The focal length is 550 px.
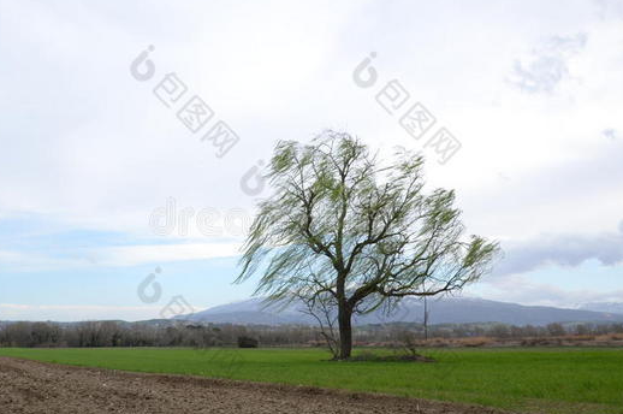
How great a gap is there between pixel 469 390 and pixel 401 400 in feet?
8.50

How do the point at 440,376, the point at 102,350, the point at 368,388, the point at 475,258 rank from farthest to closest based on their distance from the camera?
1. the point at 102,350
2. the point at 475,258
3. the point at 440,376
4. the point at 368,388

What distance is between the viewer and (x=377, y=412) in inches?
471

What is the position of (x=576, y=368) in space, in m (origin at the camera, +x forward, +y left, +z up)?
(20.89, -9.89, -6.05)

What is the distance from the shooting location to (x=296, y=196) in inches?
1260

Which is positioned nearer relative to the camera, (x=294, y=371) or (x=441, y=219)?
(x=294, y=371)

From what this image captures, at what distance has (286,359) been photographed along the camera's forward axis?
3587cm

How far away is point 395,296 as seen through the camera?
31730 millimetres

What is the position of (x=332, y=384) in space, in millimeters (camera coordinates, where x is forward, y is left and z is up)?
(17298, -658, -5581)

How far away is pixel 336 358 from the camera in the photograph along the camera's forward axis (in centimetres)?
3283

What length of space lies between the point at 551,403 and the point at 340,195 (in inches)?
771

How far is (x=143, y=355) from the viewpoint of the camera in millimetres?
46452

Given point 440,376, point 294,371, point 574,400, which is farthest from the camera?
point 294,371

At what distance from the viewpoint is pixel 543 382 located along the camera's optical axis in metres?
16.4

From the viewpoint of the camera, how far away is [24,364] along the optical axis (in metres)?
32.6

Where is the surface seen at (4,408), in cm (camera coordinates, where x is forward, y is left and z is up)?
(1242, 709, -465)

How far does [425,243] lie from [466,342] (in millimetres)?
31662

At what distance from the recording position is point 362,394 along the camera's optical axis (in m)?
14.7

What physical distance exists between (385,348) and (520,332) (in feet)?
164

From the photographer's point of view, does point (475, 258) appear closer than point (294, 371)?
No

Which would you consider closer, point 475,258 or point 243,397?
point 243,397

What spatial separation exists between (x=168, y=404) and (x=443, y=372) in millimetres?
11593

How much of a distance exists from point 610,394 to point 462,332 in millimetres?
68982
